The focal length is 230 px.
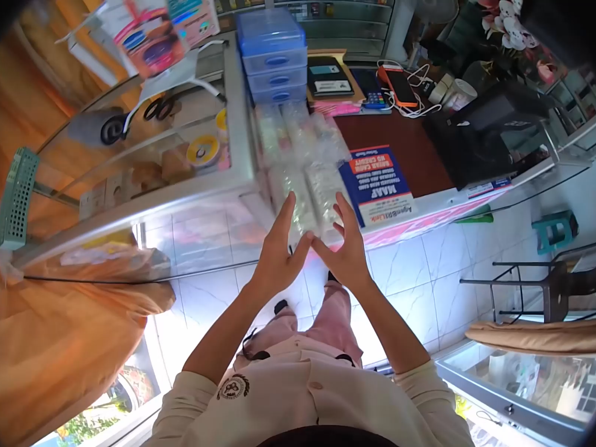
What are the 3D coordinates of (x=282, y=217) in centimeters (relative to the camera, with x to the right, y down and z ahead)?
(-2.3, -0.9, 34.0)

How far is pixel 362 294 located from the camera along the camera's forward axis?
1.062ft

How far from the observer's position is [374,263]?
1262 mm

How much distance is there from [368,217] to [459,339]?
1267 mm

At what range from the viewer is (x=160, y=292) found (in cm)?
117.2

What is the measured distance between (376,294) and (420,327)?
45.51 inches

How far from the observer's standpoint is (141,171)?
443 mm

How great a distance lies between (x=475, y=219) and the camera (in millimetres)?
1226

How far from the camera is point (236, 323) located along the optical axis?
31.9cm

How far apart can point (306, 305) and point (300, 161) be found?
91.9cm

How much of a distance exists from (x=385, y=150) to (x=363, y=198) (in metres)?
0.16

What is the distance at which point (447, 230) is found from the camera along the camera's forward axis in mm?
1263

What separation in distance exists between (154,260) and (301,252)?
1188 millimetres

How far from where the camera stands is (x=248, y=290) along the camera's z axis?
322mm

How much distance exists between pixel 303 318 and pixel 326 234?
844 mm

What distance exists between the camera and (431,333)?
1124mm

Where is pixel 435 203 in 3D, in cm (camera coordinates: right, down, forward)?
(35.3, -5.7, 50.9)

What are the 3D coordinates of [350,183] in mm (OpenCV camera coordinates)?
(125, -95, 529)
